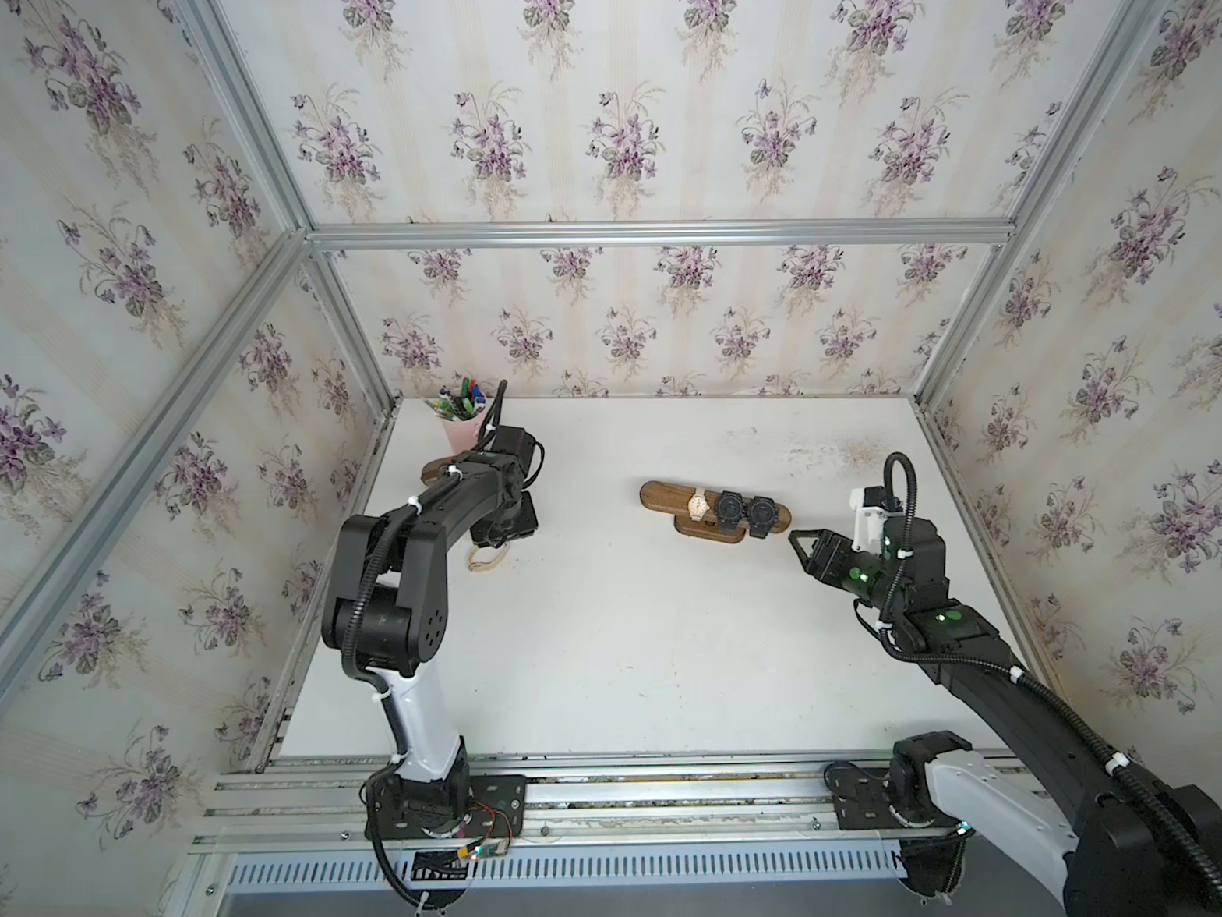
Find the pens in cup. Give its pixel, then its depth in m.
(464, 405), 1.034 m
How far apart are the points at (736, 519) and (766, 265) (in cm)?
47.1
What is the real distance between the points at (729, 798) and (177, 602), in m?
0.750
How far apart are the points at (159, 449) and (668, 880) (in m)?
0.779
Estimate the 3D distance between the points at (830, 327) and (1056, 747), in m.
0.840
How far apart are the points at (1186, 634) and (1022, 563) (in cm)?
28.0
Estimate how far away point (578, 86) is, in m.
0.827
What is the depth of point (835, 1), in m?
0.759
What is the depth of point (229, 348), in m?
0.743
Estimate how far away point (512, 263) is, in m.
1.025
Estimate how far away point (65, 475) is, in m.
0.570
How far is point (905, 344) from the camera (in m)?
1.170
